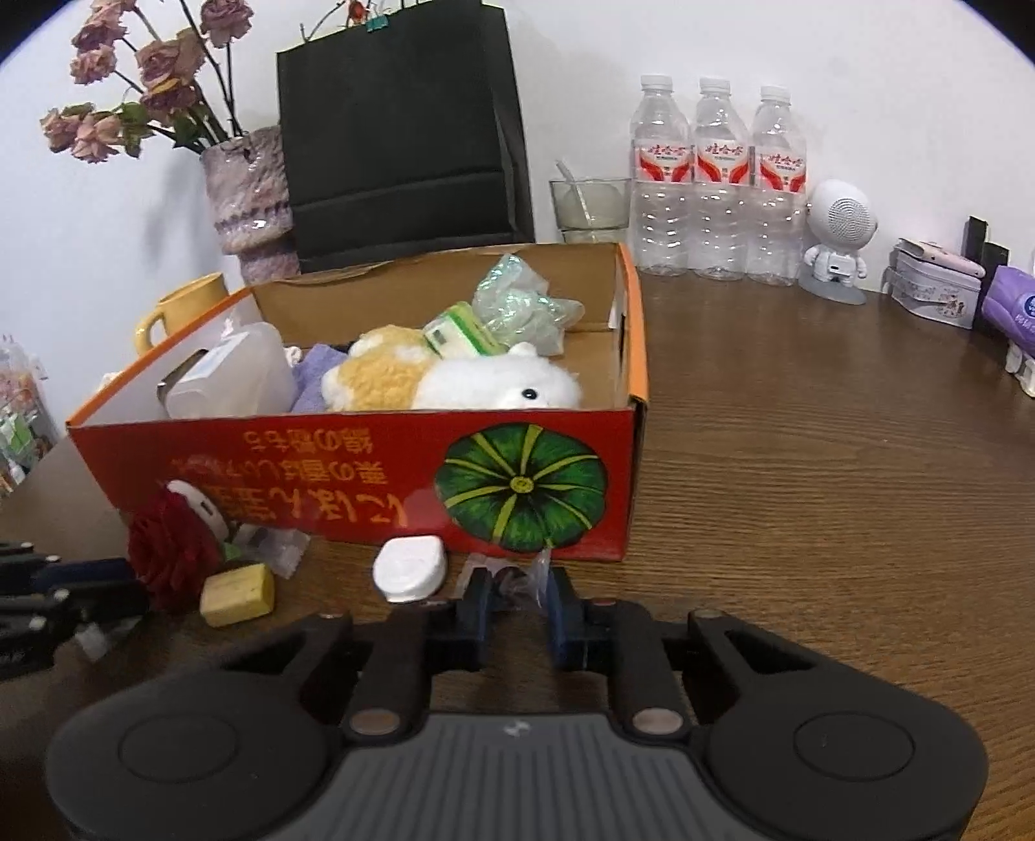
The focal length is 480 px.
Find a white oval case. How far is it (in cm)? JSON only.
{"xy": [410, 570], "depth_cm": 17.3}
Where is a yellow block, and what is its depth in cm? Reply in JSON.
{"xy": [237, 594], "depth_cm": 16.9}
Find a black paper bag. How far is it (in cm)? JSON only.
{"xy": [402, 130], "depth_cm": 37.7}
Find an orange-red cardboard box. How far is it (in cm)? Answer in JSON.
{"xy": [323, 453], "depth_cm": 16.7}
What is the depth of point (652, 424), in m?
0.256
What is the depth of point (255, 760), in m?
0.043
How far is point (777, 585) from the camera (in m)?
0.164
